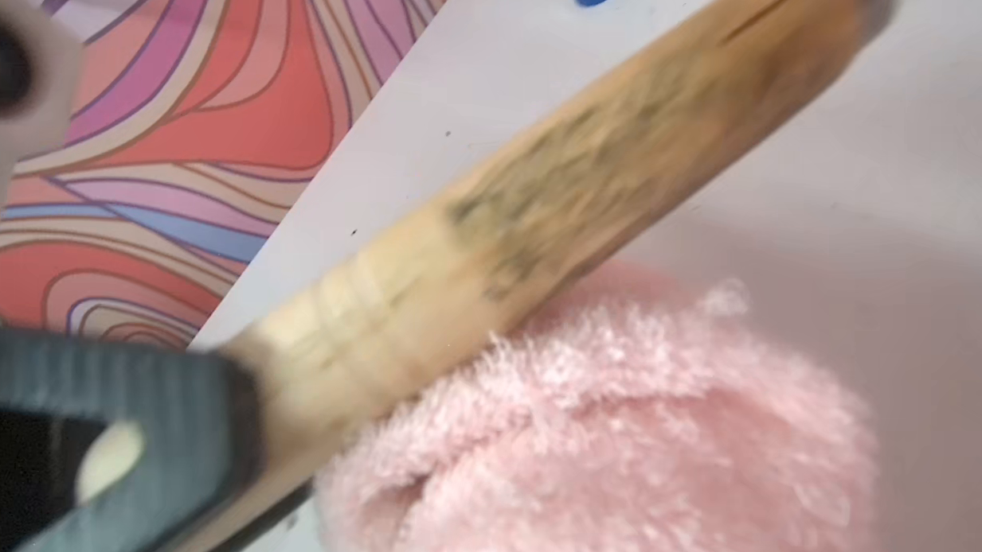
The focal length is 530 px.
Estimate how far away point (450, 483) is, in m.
0.070
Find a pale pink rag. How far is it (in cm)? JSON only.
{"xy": [600, 527], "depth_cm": 5.6}
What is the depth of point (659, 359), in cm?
6.8
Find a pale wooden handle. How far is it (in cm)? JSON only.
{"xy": [440, 285], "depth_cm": 7.3}
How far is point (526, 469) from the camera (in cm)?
6.4
